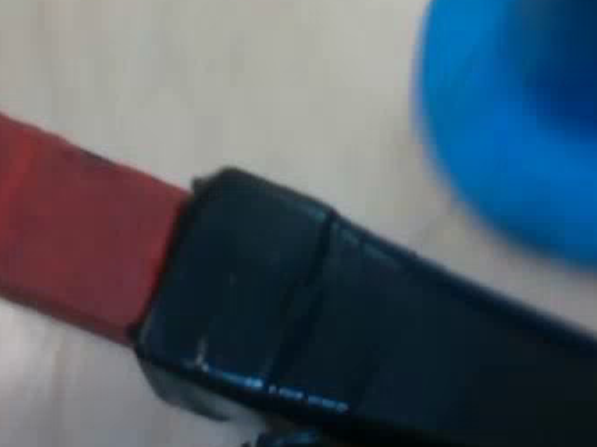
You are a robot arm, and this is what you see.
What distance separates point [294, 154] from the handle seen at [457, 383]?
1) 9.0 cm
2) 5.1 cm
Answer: 2
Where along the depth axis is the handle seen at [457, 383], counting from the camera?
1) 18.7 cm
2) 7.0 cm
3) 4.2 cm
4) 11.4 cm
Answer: 4
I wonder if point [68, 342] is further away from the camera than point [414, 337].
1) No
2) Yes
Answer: 2
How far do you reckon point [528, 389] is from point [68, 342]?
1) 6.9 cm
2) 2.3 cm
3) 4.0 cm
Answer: 1
